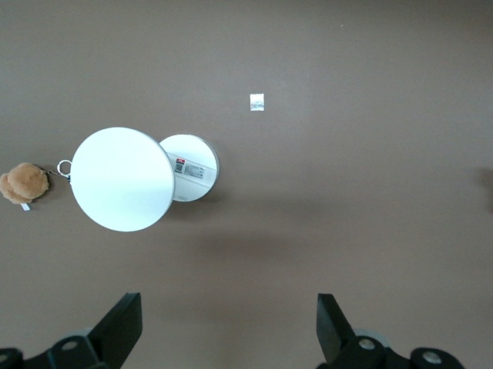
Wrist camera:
Question: Along the gripper's pointing direction, how far is the fingertip plane from the stand at <124, 179> in cm?
Answer: about 16.8 centimeters

Question: To have my jaws aim straight at the stand at <124, 179>, which way in my camera view: up or down?
Answer: up

Question: Relative to the gripper, how far over to the left or right is the stand at <124, 179> in cm?
Answer: left by 12.7 centimeters

